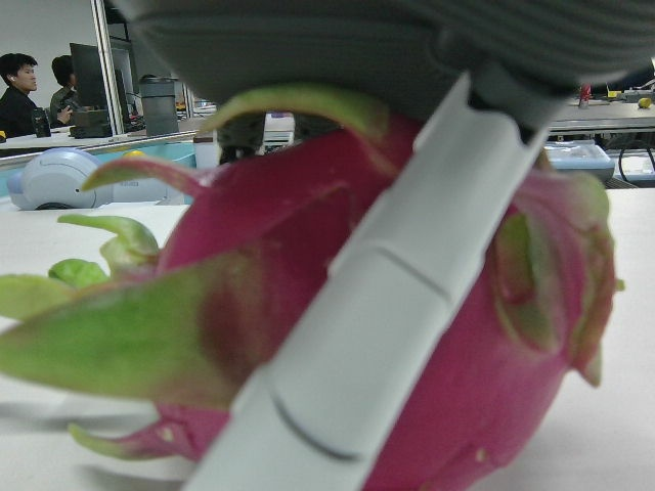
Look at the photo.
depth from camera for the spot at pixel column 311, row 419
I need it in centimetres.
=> 6.4 cm
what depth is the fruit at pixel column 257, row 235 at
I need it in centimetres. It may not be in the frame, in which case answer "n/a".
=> 9.7 cm
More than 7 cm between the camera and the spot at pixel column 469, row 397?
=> Yes
